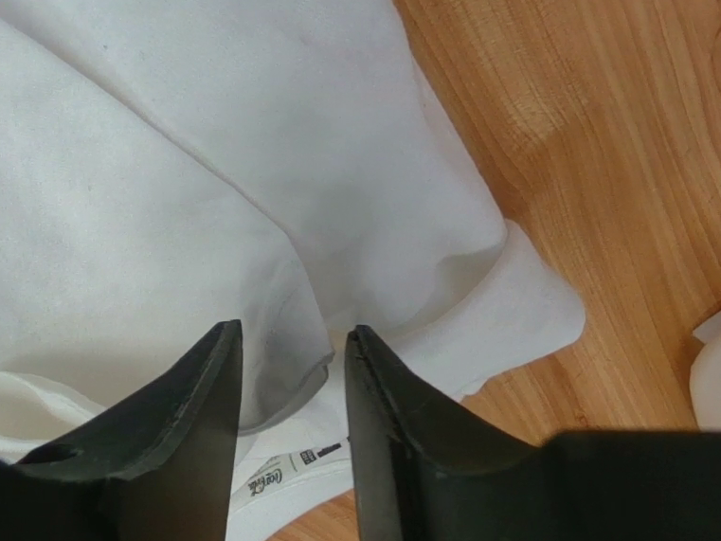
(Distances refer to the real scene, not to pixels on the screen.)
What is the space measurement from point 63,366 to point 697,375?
0.831ft

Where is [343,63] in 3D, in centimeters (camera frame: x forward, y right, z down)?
(14.5, -0.4, -4.9)

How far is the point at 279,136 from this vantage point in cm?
15.0

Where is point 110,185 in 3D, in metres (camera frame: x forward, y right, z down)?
(0.144, -0.062, -0.021)

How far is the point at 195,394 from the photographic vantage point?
96 mm

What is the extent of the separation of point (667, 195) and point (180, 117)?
0.184m

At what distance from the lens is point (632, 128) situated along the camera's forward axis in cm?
21.7

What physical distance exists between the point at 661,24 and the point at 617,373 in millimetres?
151

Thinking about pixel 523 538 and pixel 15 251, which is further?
pixel 15 251

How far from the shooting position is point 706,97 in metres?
0.221

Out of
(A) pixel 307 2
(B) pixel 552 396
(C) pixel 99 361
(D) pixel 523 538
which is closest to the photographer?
(D) pixel 523 538

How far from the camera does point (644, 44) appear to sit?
0.663 ft

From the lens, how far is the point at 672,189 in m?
0.239

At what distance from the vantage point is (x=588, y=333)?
0.869 ft

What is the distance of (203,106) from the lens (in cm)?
14.2
